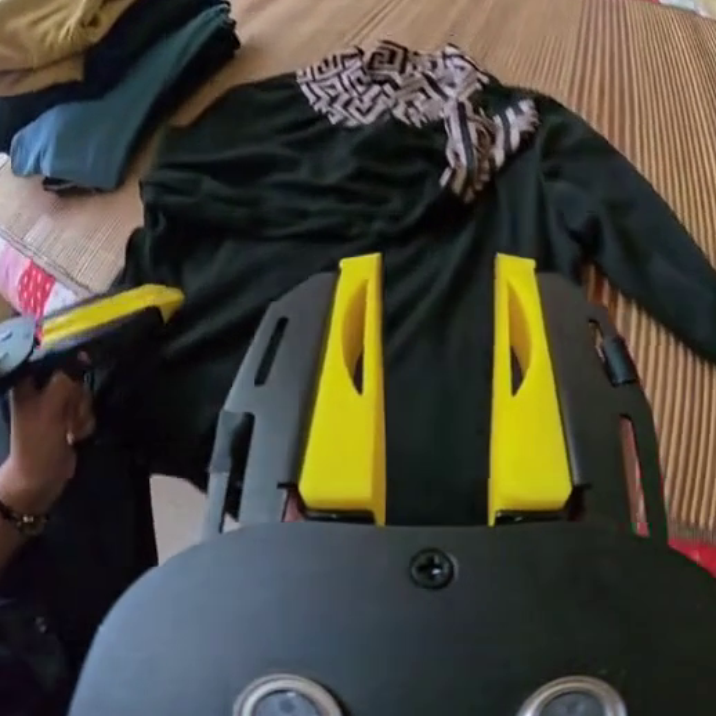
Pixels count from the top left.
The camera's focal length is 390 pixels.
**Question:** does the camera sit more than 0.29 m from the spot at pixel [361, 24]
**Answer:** Yes.

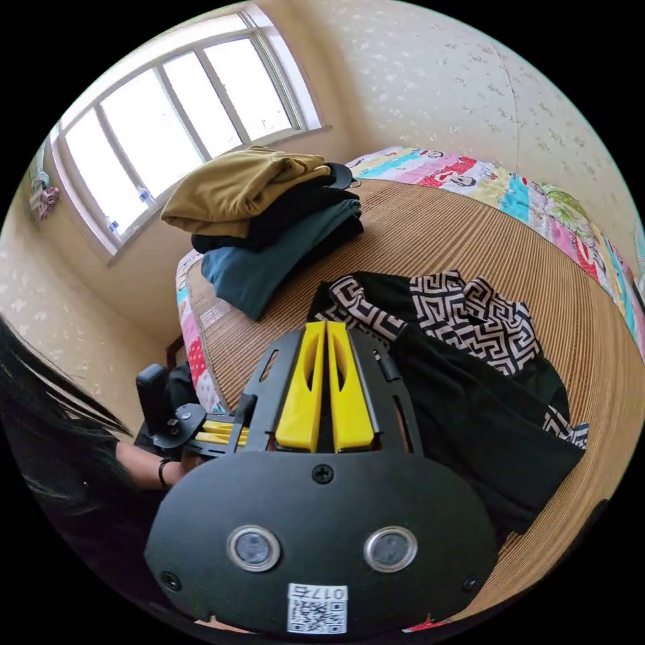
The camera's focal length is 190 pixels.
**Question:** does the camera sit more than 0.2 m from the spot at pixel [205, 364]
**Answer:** Yes.

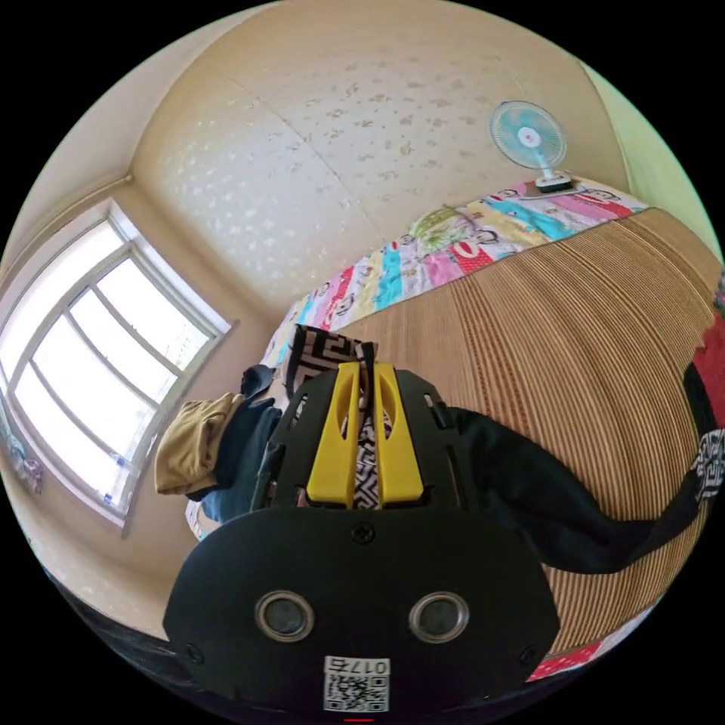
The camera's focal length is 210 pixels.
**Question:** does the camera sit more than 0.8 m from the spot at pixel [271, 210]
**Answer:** Yes.

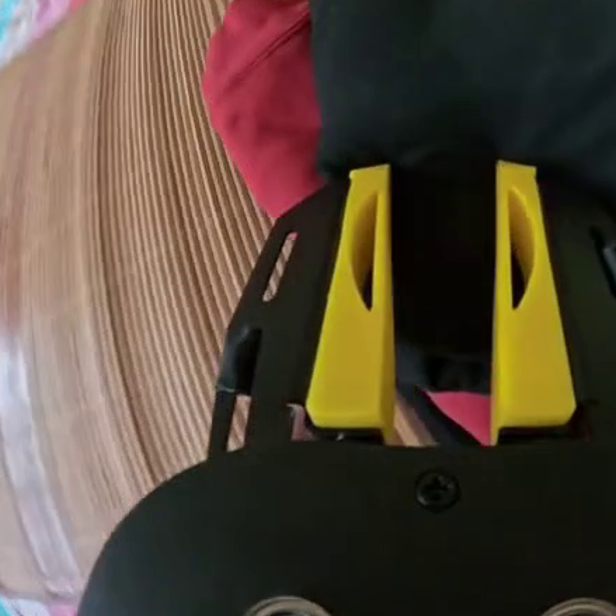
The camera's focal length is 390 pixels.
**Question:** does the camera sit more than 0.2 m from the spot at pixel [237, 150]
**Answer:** Yes.

